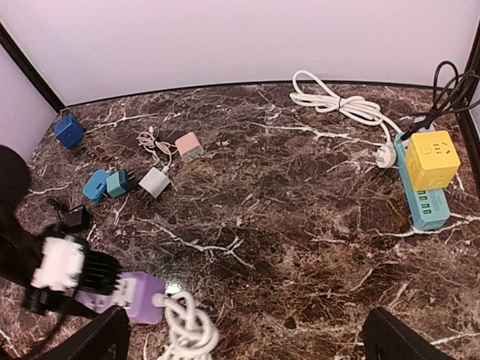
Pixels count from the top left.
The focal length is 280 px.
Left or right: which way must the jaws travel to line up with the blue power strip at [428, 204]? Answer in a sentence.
Relative to the gripper, the blue power strip at [428, 204] is on the right.
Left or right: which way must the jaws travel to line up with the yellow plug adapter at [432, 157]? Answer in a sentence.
Relative to the gripper, the yellow plug adapter at [432, 157] is on the right.
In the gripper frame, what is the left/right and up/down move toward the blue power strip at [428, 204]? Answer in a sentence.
Aligning the claw with the blue power strip at [428, 204] in the tool frame takes 10.0 inches right and 3.3 inches down.
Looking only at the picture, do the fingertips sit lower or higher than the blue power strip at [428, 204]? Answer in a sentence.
The fingertips are lower in the picture.
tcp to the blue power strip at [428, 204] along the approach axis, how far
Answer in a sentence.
Measured along the approach axis, the fingertips are short of the blue power strip at [428, 204] by 9.1 inches.
